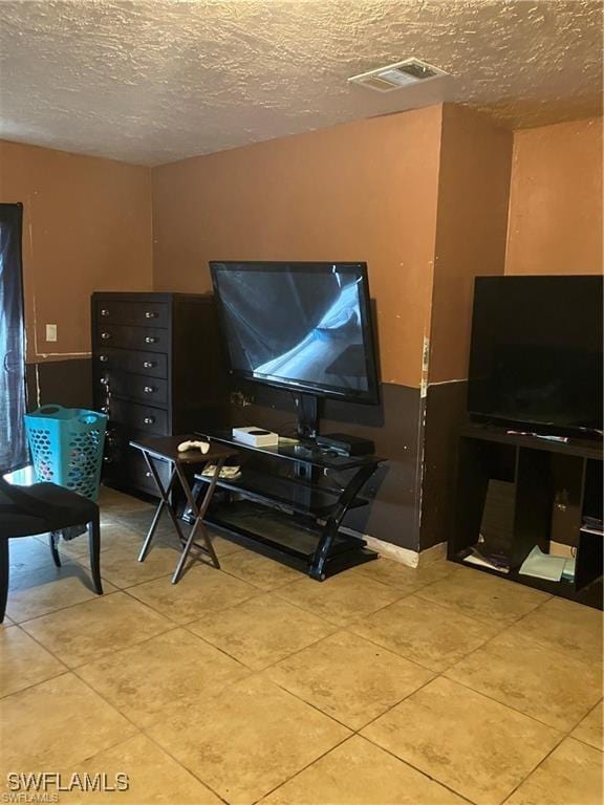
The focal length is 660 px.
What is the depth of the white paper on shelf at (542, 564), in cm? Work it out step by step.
Edges: (524, 560), (563, 571)
True size ~ 20.0 cm
Apparent size = sqrt((563 - 524)**2 + (571 - 560)**2) = 41 px
Depth = focal length * true size / apparent size = 660 * 20.0 / 41 = 322.0 cm
